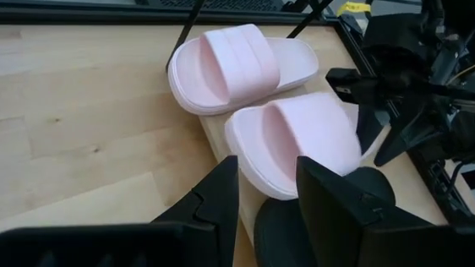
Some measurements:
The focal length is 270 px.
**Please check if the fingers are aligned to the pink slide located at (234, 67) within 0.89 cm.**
no

